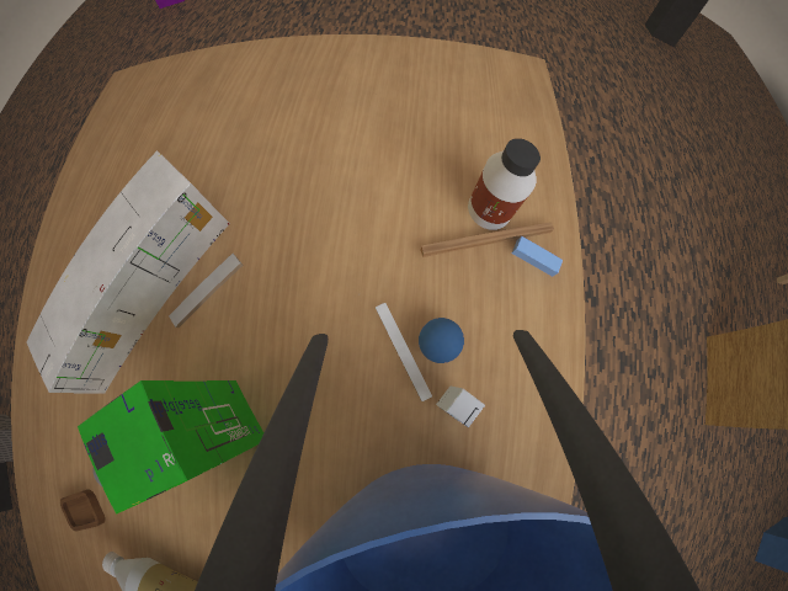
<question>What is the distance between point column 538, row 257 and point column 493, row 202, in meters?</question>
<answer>0.077</answer>
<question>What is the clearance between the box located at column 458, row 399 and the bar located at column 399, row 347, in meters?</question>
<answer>0.008</answer>
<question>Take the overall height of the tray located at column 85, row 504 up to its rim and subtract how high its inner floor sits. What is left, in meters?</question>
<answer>0.008</answer>
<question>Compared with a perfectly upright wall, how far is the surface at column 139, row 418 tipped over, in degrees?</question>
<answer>90</answer>
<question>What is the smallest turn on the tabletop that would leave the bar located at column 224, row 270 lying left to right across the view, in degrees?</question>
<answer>43</answer>
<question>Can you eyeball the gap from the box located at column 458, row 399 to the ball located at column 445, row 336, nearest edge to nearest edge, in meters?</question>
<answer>0.022</answer>
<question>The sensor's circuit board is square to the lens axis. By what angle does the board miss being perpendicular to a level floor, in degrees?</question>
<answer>77</answer>
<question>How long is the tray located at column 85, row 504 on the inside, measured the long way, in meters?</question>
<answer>0.066</answer>
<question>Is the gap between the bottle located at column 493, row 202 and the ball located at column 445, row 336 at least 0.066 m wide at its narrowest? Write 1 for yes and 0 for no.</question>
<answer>1</answer>
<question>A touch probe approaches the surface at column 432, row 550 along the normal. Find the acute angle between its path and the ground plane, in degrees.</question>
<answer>90</answer>
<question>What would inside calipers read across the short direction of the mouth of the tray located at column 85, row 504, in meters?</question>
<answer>0.035</answer>
